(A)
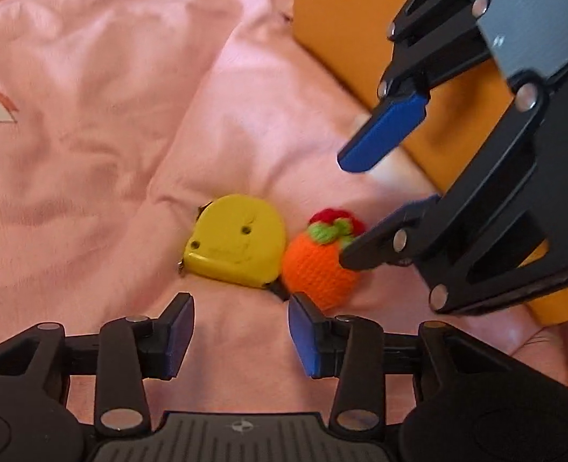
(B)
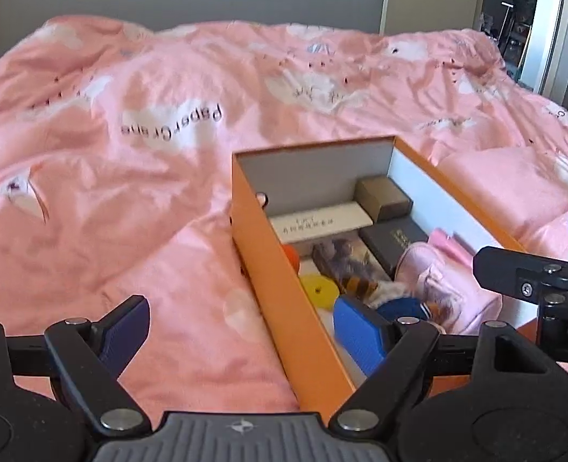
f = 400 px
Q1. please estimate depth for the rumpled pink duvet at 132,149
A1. 54.5 cm

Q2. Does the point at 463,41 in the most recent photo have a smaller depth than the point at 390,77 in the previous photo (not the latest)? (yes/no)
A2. no

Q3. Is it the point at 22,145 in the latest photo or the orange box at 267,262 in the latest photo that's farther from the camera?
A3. the point at 22,145 in the latest photo

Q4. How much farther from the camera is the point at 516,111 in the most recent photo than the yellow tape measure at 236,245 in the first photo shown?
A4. 62.0 cm

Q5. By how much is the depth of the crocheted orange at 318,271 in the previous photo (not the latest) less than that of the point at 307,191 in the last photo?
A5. 27.2 cm

